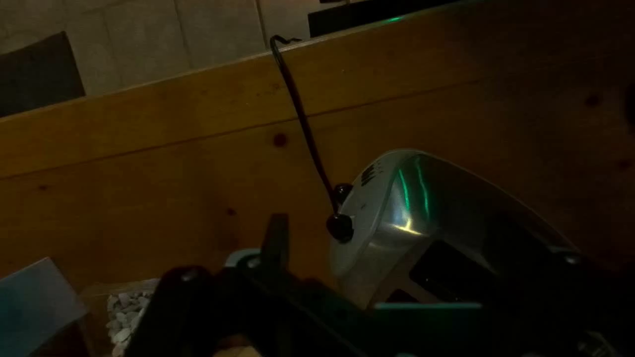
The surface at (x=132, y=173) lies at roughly 51.1 centimetres from the camera.
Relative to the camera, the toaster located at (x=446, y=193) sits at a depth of 29.2 centimetres.
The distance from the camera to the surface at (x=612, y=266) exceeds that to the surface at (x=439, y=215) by 13.9 centimetres.
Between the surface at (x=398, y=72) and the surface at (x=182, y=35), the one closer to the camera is the surface at (x=398, y=72).
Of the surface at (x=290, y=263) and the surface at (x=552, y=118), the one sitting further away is the surface at (x=290, y=263).
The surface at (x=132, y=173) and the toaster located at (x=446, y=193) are 42.6 centimetres apart.
